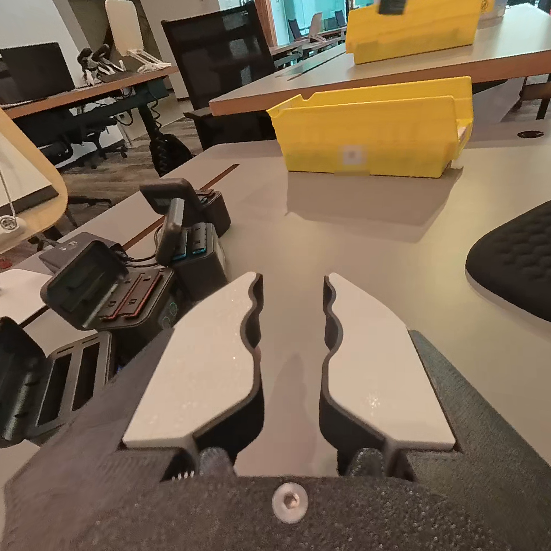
Q1. Can you estimate how far the spot at pixel column 13, row 378 is from the spot at pixel column 193, row 394, in mm? Roughly is fine. Reply in plain English.
A1. The distance separating the spot at pixel column 193, row 394 and the spot at pixel column 13, row 378 is roughly 198 millimetres.

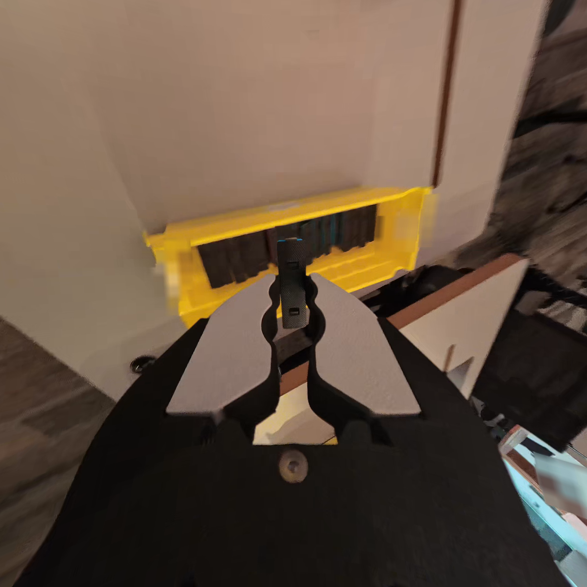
Q2. Can you estimate how far the yellow bin at column 342, row 267 is from the spot at pixel column 178, row 104, in mm? Roughly is fine. Reply in plain English.
A2. The distance separating the spot at pixel column 178, row 104 and the yellow bin at column 342, row 267 is roughly 246 millimetres.

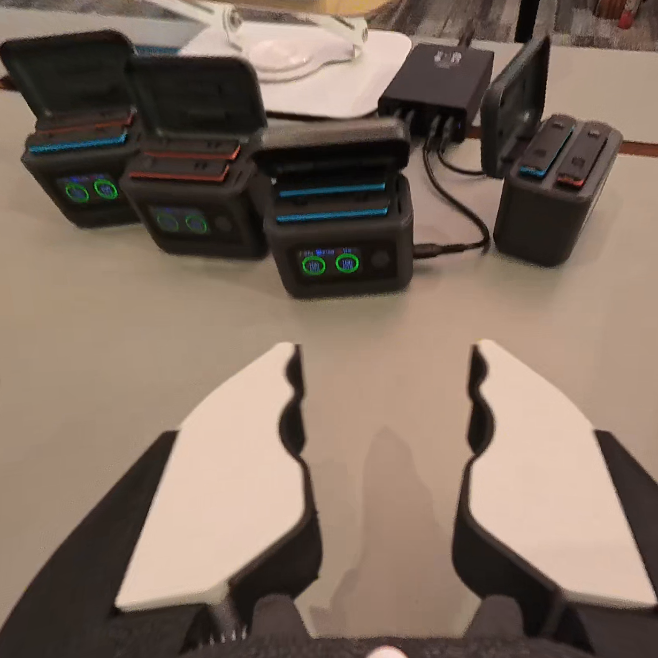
Q3. Can you estimate how far the black power hub at column 440, row 88 is from the spot at pixel column 389, row 327, in mm? Roughly is fine. Reply in plain English.
A3. The distance separating the spot at pixel column 389, row 327 and the black power hub at column 440, row 88 is roughly 214 millimetres.

